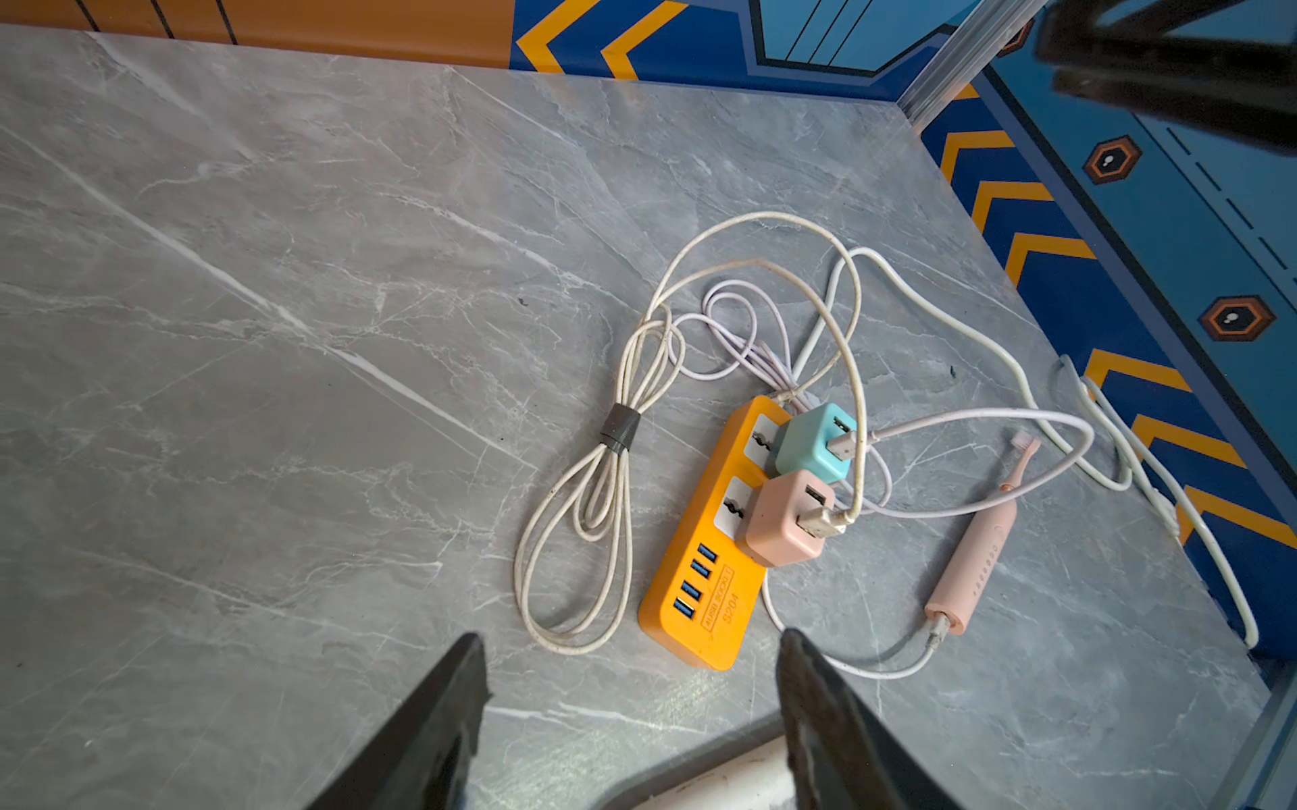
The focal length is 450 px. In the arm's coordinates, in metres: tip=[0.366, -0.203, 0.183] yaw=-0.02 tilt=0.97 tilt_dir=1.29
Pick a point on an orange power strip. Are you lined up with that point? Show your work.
Orange power strip: at (704, 592)
Where the gripper would land if it went straight down: (523, 642)
Gap right in the picture ≈ 0.091 m
Gap up in the picture ≈ 0.023 m
Picture right, in the arm's axes = (cos(yaw), sin(yaw)) = (cos(-0.02), sin(-0.02)) = (1.000, -0.020)
Picture up, in the arm's axes = (-sin(yaw), cos(yaw)) = (0.020, 1.000)
Move = gap right × picture right + gap up × picture up = 0.091 × (1.000, -0.020) + 0.023 × (0.020, 1.000) = (0.091, 0.021) m
Target = tip + move = (0.366, -0.203) + (0.091, 0.021) = (0.457, -0.182) m
Length of the move = √(0.091² + 0.021²) = 0.093 m
Lined up (within 0.02 m)? 0.093 ≥ 0.02, so no
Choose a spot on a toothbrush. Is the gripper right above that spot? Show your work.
Toothbrush: at (956, 595)
Where the gripper would land if it went straight down: (523, 642)
Gap right in the picture ≈ 0.293 m
Gap up in the picture ≈ 0.025 m
Picture right, in the arm's axes = (cos(yaw), sin(yaw)) = (cos(-0.02), sin(-0.02)) = (1.000, -0.020)
Picture up, in the arm's axes = (-sin(yaw), cos(yaw)) = (0.020, 1.000)
Move = gap right × picture right + gap up × picture up = 0.293 × (1.000, -0.020) + 0.025 × (0.020, 1.000) = (0.293, 0.019) m
Target = tip + move = (0.366, -0.203) + (0.293, 0.019) = (0.659, -0.184) m
Length of the move = √(0.293² + 0.019²) = 0.294 m
Lined up (within 0.02 m)? 0.294 ≥ 0.02, so no
